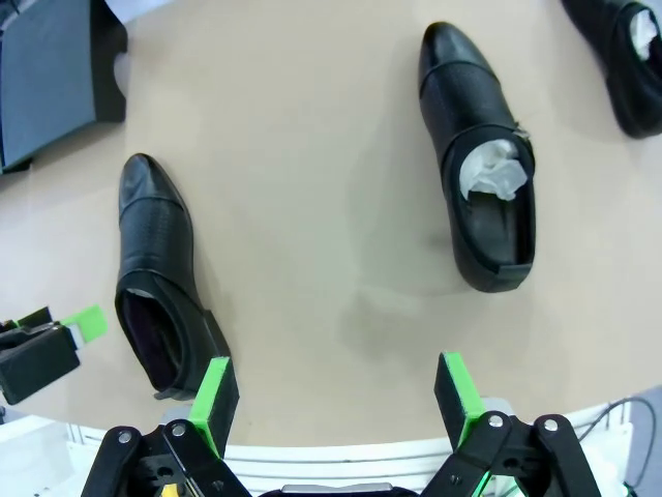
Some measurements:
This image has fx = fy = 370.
> What's the range from the camera to the stand at (47, 72) in mm? Digits only.
357
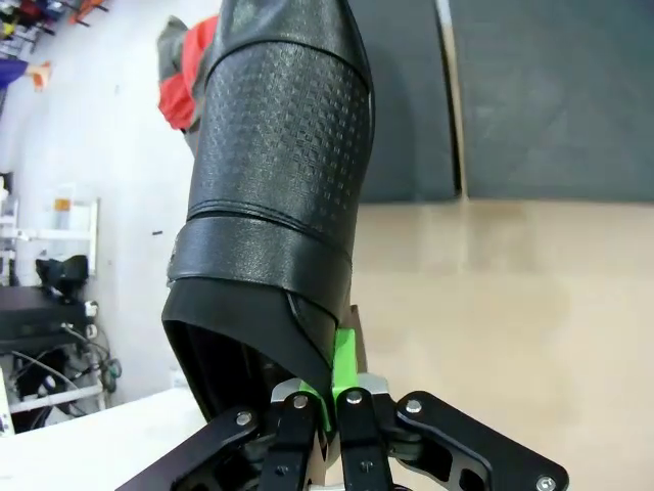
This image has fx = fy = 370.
> What's the range from the camera to the black leather shoe at (277, 195) in mm? Digits only.
121
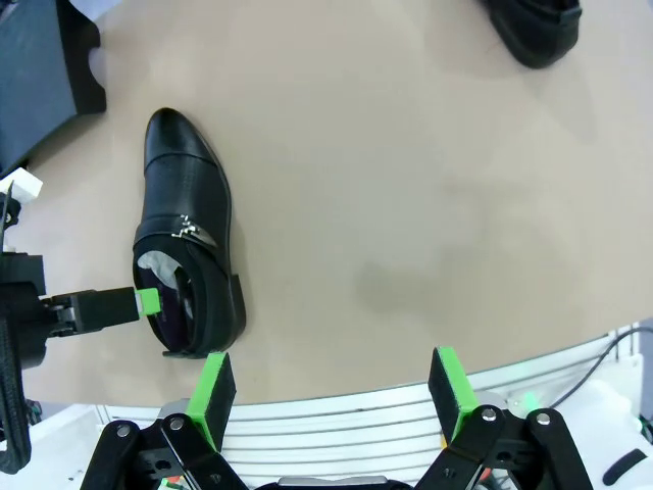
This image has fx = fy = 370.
> What's the range from the camera to the shoe at (185, 199) in mm? Digits only.
334
